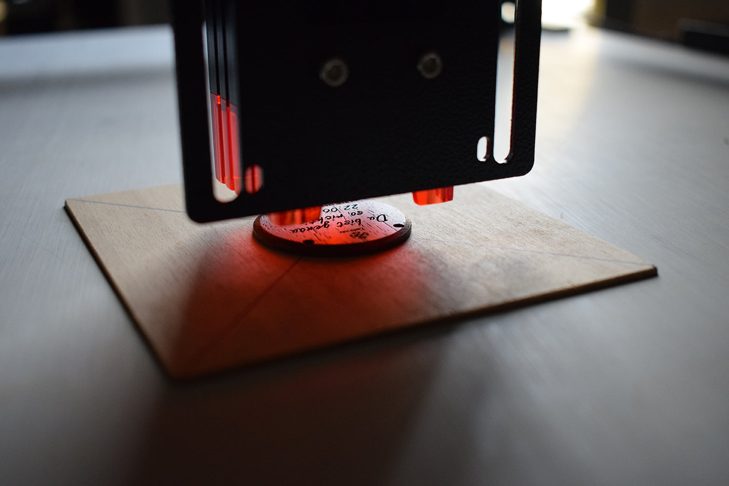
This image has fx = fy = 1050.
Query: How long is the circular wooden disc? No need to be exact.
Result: 0.05 m
